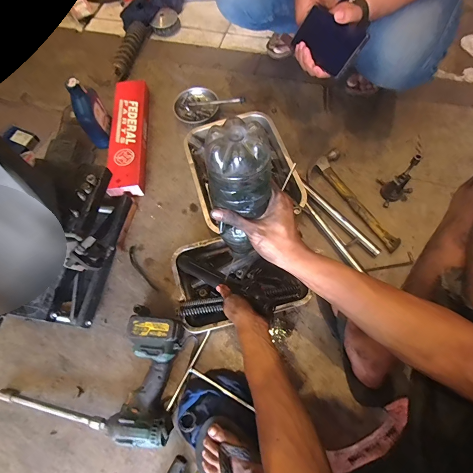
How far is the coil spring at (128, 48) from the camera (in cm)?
110.4
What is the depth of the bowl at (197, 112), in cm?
96.2
